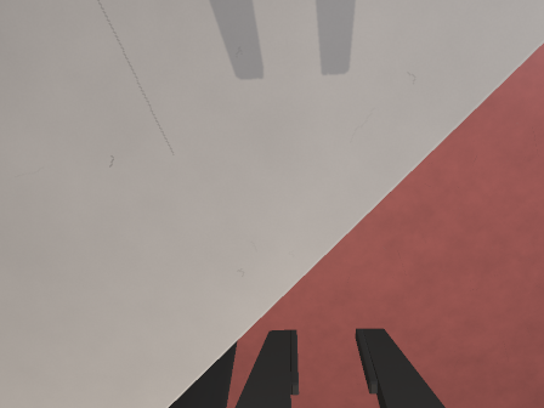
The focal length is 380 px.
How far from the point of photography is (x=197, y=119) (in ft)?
0.510

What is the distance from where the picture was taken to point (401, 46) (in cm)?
14.2

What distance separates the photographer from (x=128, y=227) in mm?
175

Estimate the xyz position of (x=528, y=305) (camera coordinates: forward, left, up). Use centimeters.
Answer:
(90.3, -61.2, -23.9)

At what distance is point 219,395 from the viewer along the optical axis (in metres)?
0.478

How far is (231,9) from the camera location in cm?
13.9

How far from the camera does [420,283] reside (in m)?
0.889

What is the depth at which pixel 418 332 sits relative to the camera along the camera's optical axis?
0.940 meters

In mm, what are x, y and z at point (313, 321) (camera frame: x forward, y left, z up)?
(936, -102, -282)

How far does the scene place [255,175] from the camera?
0.537 ft

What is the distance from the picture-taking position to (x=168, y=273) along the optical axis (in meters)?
0.183

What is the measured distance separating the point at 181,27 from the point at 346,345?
944 millimetres

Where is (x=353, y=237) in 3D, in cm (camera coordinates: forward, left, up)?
(84.9, -18.4, -7.3)
